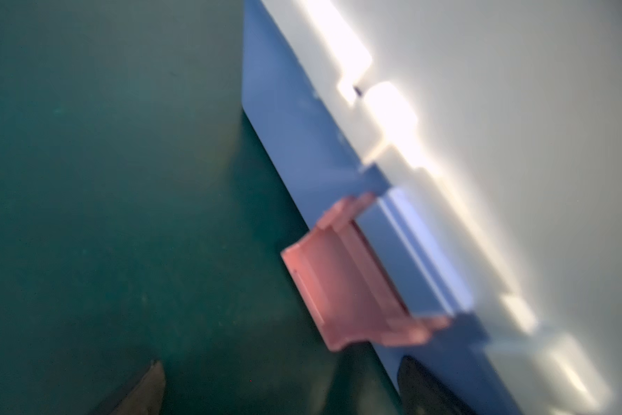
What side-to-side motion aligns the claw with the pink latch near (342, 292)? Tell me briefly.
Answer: It's 2.5 centimeters right.
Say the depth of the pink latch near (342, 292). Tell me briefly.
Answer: Its depth is about 9.3 centimeters.
